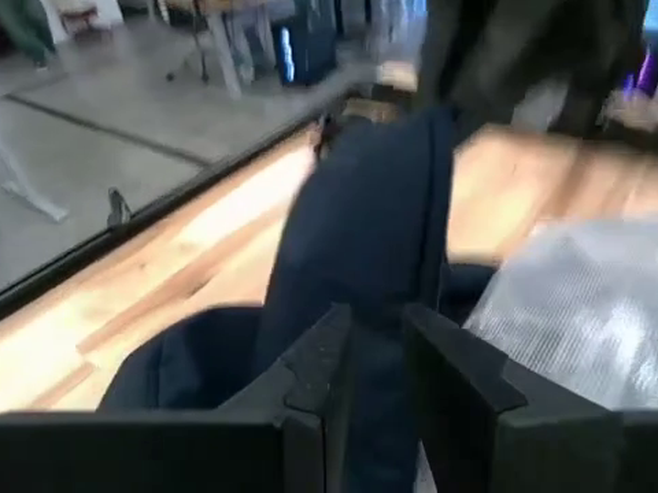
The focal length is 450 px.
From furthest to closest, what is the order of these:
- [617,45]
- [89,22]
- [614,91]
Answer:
[89,22] → [614,91] → [617,45]

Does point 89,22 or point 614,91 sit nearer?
point 614,91

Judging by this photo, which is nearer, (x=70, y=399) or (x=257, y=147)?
(x=70, y=399)

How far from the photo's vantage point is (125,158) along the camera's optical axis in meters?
2.962

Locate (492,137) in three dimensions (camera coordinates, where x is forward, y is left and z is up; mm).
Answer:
(628, -234, 156)

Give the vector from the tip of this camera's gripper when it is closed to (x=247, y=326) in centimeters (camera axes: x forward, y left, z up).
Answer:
(18.6, 6.7, -3.3)

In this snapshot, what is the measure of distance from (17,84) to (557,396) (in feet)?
18.834

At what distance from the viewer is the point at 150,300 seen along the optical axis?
439mm

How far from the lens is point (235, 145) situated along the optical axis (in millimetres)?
2899

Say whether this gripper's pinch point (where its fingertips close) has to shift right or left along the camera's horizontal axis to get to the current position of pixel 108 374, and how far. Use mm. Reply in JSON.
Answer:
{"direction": "left", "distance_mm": 197}

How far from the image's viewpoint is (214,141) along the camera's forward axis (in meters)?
2.993

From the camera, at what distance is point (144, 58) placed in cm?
476.7

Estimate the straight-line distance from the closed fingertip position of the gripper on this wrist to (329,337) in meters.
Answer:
0.030

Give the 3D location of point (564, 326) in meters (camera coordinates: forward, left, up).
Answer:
(0.278, -0.151, -0.051)

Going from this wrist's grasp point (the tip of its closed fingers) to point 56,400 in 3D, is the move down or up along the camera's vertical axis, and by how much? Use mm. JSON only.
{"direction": "down", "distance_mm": 104}

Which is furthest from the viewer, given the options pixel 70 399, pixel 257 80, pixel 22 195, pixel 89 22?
pixel 89 22

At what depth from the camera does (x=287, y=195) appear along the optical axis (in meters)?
0.564

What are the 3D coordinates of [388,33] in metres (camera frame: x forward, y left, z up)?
(4.239, -0.572, 2.042)

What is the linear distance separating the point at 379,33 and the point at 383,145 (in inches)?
181.00

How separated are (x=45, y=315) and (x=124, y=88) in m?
4.274

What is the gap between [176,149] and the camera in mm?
2958

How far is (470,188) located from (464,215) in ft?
0.196

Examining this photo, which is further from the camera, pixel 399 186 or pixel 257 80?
pixel 257 80

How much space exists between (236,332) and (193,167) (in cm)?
261.8

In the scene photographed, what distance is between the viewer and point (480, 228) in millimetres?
472

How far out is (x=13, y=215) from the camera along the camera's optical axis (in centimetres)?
251.6

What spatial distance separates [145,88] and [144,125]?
0.877m
